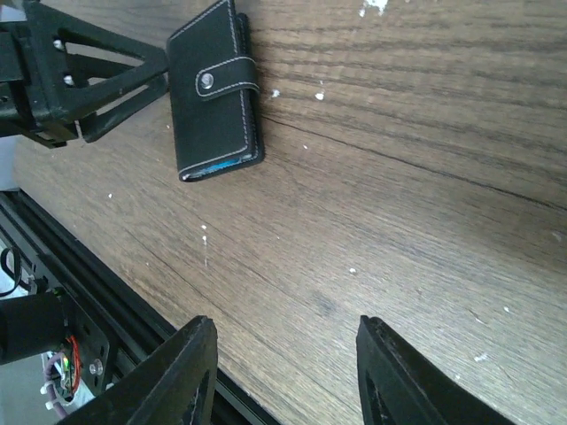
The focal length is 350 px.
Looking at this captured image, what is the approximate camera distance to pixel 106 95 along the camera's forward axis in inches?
8.53

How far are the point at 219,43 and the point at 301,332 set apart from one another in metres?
0.187

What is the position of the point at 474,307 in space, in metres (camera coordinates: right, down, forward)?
(0.087, 0.043, 0.155)

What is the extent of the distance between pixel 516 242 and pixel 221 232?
176 millimetres

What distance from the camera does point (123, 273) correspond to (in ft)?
1.069

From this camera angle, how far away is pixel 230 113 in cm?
21.2

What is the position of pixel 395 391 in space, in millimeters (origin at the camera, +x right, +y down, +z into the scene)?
(23, 36, 69)

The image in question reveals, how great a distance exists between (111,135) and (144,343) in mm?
202

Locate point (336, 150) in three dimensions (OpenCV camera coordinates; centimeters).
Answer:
(3.1, -3.5, 19.5)

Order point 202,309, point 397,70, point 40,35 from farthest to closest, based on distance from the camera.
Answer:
point 202,309, point 40,35, point 397,70

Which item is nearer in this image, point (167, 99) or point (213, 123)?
point (213, 123)

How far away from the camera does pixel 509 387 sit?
0.147m

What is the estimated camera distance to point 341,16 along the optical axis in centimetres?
19.2

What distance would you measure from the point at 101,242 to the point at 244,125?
23.1 centimetres

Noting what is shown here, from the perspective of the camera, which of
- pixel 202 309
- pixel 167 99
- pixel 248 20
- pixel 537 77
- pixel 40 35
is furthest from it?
pixel 167 99

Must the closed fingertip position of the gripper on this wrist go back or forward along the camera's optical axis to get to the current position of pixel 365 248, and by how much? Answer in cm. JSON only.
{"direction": "forward", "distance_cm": 9.0}

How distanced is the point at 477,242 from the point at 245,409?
0.185 m

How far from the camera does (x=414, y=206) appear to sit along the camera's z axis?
0.170 metres

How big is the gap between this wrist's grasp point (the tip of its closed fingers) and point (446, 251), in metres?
0.102

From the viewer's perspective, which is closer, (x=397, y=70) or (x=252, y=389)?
(x=397, y=70)

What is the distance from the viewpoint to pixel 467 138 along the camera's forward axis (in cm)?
15.6

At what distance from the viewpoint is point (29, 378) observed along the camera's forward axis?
461 mm

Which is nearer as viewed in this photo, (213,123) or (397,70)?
(397,70)

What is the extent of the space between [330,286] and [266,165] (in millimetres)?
86

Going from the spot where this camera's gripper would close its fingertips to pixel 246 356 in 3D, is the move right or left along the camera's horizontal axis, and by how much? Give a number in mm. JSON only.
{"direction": "left", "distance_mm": 26}

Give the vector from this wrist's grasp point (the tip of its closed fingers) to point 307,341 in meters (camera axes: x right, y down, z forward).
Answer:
(0.014, 0.043, 0.111)

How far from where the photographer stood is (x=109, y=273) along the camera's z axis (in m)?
0.345
